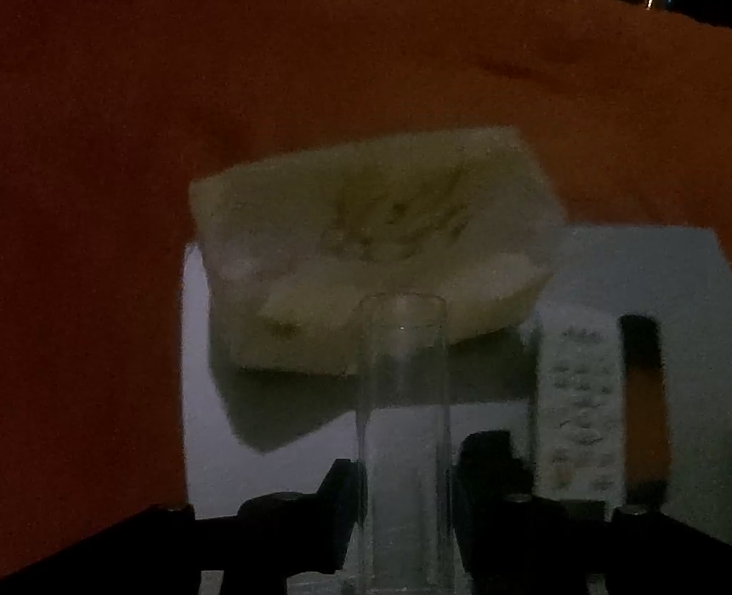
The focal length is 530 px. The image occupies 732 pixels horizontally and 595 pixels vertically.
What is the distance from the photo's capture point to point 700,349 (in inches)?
10.84

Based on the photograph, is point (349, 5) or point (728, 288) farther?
point (349, 5)

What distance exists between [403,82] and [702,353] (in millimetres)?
290

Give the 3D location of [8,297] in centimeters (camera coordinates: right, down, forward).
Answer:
(-22.2, -0.7, 27.7)

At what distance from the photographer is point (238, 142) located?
0.35 meters

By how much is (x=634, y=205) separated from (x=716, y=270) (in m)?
0.08

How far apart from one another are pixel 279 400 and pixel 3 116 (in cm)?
35.4

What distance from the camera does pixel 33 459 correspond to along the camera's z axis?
0.23 metres

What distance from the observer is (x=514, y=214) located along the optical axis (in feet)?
0.69

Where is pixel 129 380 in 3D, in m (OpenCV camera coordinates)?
(-0.126, 0.041, 0.261)

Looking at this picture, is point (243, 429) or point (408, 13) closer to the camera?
point (243, 429)

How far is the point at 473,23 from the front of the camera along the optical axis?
45.0 cm

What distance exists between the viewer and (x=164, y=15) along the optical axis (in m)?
0.42

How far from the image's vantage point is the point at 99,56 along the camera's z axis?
0.39 metres

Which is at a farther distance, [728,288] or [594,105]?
[594,105]

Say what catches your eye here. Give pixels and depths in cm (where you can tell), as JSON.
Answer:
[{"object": "crumpled pale tissue pack", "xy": [376, 241], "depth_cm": 20.6}, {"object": "white remote", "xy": [578, 411], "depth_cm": 23.0}, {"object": "clear plastic tube", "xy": [405, 425]}, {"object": "white paper sheet", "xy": [270, 468], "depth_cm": 22.6}, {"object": "brown-orange bar", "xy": [642, 411], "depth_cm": 24.2}]

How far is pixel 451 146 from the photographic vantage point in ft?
0.65

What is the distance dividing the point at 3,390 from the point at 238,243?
184 millimetres
